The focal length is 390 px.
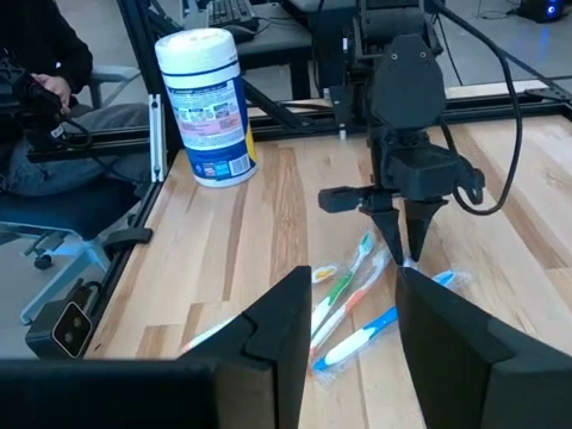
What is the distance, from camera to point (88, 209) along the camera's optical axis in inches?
50.02

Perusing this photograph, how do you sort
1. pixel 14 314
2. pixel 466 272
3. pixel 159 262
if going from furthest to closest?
pixel 14 314, pixel 159 262, pixel 466 272

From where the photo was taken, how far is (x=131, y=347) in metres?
0.41

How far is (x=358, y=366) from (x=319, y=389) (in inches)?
1.62

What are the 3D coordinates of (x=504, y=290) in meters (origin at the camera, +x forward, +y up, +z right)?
(0.398, -0.082, 0.236)

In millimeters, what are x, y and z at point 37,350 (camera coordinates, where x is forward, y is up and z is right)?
(374, -126, -229)

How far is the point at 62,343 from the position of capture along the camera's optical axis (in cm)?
37.8

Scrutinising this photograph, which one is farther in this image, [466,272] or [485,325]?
[466,272]

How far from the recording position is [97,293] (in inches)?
18.59

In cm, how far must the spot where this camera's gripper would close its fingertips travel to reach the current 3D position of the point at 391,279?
34.5

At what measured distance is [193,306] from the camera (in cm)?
44.0

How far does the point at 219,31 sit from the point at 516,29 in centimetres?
504.3

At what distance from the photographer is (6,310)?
5.448 feet

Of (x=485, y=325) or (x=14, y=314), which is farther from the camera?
(x=14, y=314)

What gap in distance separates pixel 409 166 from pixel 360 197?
0.219 ft

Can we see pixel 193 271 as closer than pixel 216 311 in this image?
No

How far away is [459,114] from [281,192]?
38.3 centimetres

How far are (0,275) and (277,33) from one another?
165.9 cm

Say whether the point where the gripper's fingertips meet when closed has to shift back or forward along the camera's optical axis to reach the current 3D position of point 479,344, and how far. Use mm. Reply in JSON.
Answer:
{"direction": "back", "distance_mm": 48}

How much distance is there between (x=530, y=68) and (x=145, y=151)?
3.79 meters

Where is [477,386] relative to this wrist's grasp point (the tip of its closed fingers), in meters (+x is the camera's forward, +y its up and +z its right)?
(-0.049, -0.009, 0.011)

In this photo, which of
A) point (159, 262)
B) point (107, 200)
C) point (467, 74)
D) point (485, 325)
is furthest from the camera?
point (467, 74)

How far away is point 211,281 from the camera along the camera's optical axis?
0.47 meters

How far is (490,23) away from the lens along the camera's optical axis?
4.61m

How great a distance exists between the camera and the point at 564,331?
351 millimetres

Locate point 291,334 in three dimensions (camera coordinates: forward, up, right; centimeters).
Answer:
(7.1, -2.2, 0.1)

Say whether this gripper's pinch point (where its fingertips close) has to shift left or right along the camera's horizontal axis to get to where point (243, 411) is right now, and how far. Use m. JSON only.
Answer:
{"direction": "left", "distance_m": 0.024}
